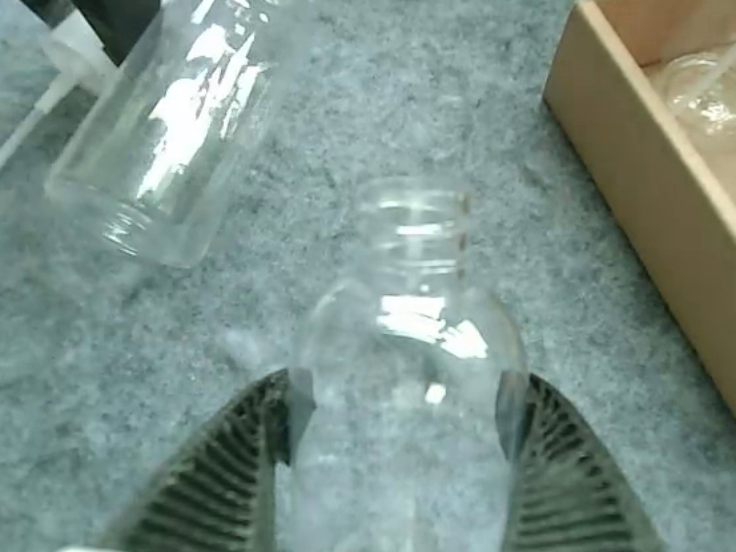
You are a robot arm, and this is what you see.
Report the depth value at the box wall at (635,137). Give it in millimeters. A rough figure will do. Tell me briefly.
That's 160 mm.
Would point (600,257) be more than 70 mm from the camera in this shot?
Yep.
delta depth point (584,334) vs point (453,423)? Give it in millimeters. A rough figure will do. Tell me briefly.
That's about 64 mm.
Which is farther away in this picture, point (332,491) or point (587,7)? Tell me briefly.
The more distant is point (587,7).
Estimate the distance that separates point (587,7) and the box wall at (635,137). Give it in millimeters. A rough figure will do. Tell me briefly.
40 mm or so.
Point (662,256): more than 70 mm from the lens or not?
Yep.
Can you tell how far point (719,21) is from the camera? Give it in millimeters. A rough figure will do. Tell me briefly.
Estimated at 199 mm.
